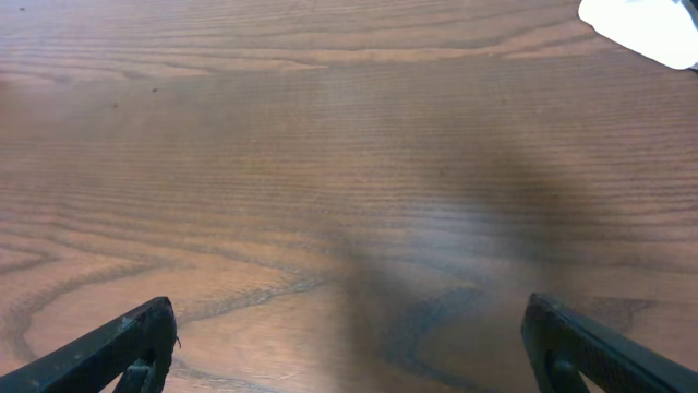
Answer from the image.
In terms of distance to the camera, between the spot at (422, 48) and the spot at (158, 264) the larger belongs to the spot at (422, 48).
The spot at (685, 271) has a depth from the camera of 17.0 cm.
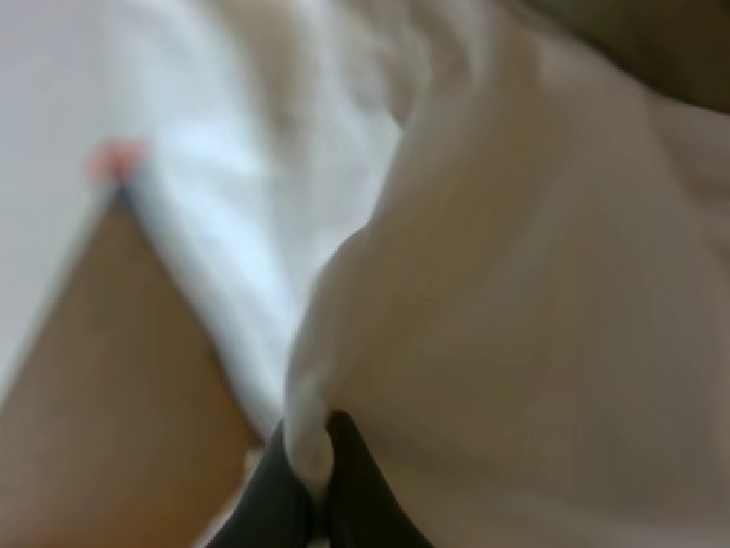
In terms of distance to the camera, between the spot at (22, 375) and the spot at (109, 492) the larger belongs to the spot at (22, 375).
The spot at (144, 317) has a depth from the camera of 36.4 cm.
